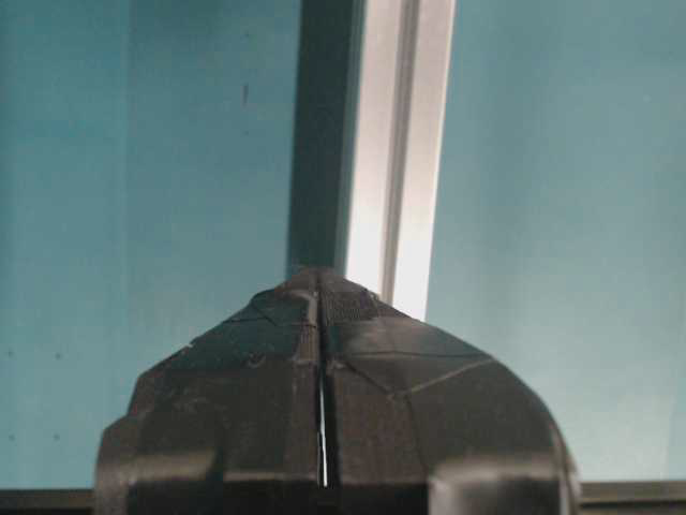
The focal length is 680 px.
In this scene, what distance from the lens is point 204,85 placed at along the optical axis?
0.943 ft

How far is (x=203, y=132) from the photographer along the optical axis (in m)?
0.292

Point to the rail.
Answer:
(391, 162)

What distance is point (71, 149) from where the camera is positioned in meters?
0.290

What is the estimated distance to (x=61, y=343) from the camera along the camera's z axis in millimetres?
304

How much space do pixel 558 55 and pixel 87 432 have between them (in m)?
0.269

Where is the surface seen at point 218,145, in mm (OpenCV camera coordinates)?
(-49, -46, 294)

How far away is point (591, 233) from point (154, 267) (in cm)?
19.6

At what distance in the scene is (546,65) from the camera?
29.0 cm

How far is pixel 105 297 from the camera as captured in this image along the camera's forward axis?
11.90 inches

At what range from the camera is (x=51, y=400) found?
30.9 centimetres

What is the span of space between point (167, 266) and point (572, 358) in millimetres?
191

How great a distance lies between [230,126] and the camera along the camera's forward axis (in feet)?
0.962

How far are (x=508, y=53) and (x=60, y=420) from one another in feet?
0.840

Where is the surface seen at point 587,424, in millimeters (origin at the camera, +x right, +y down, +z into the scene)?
(123, 82, 324)
